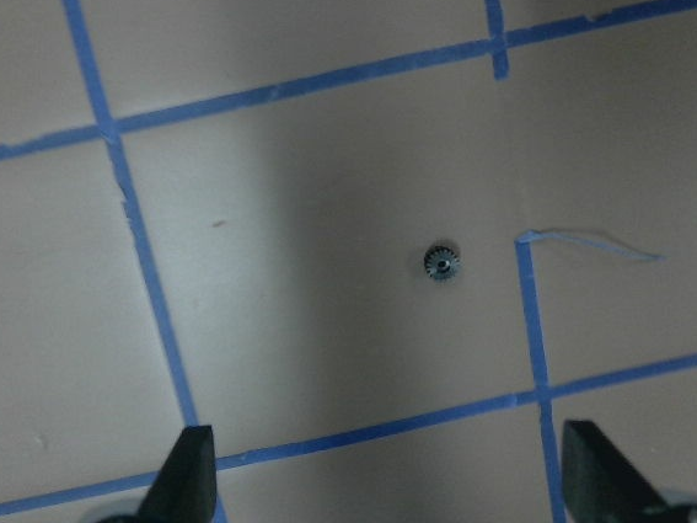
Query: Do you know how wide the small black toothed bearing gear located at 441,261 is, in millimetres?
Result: Maybe 25 millimetres.
